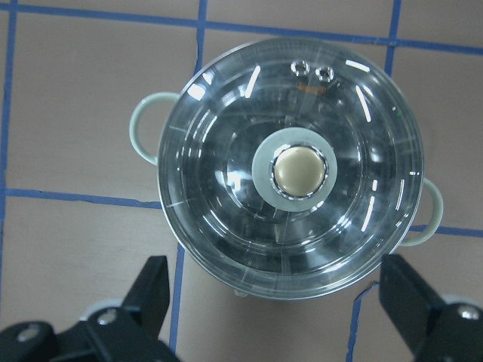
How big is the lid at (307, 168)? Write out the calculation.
Real span ~ 23.6 cm
Endpoints: (159, 168), (422, 168)
Span in the image = 422 - 159 = 263 px
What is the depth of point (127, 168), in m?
0.456
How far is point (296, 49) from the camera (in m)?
0.303
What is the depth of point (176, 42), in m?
0.444
